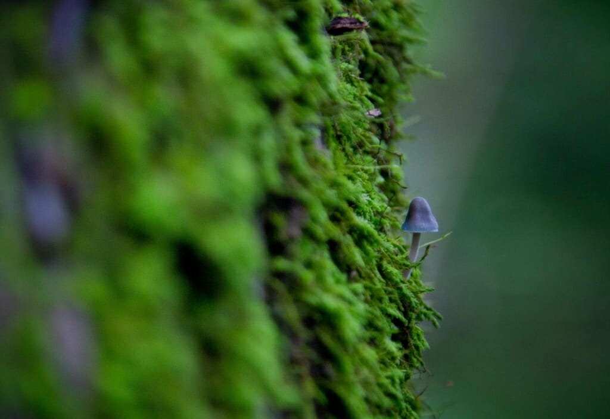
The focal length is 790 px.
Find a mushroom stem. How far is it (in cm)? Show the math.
Location: (413, 252)
Opposite edges: (407, 279), (417, 233)
Size in pixels = √((417 - 407)² + (279 - 233)²) = 47 px
Real size ≈ 1.1 cm
Distance from the camera = focal length × real size / size in pixels = 790 × 1.1 / 47 = 18.5 cm
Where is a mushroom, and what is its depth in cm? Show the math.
Location: (418, 226)
Opposite edges: (407, 279), (423, 198)
Size in pixels = √((423 - 407)² + (279 - 198)²) = 83 px
Real size ≈ 2.0 cm
Distance from the camera = focal length × real size / size in pixels = 790 × 2.0 / 83 = 19.0 cm
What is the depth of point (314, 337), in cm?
13.5
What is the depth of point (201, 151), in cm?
11.9
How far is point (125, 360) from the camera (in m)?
0.111
